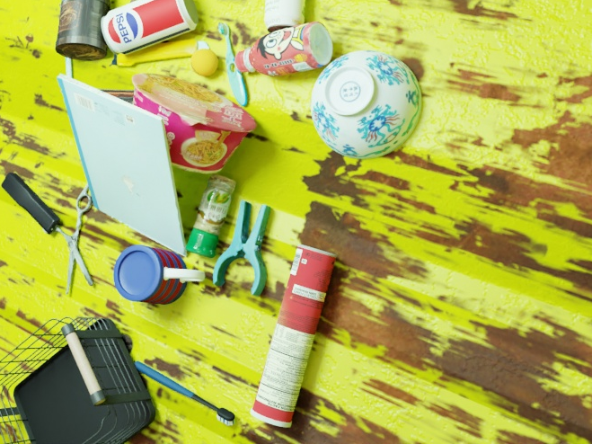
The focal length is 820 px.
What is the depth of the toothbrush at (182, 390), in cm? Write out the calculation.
Edge pixels: (134, 361), (234, 421)
Physical span across the line of sight ~ 15.5 cm
Apparent span = sqrt((234 - 134)**2 + (421 - 361)**2) = 117 px
Depth = focal length * physical span / apparent span = 820 * 15.5 / 117 = 108.6 cm
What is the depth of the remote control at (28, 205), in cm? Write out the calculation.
Edge pixels: (5, 176), (56, 228)
Physical span across the line of sight ~ 11.5 cm
Apparent span = sqrt((56 - 5)**2 + (228 - 176)**2) = 73 px
Depth = focal length * physical span / apparent span = 820 * 11.5 / 73 = 129.2 cm
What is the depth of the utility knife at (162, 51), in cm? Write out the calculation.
Edge pixels: (115, 59), (197, 46)
Physical span across the line of sight ~ 12.5 cm
Apparent span = sqrt((197 - 115)**2 + (59 - 46)**2) = 83 px
Depth = focal length * physical span / apparent span = 820 * 12.5 / 83 = 123.5 cm
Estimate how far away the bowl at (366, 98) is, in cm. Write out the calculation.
Edge pixels: (310, 104), (421, 104)
Physical span across the line of sight ~ 14.1 cm
Apparent span = 421 - 310 = 111 px
Depth = focal length * physical span / apparent span = 820 * 14.1 / 111 = 104.2 cm
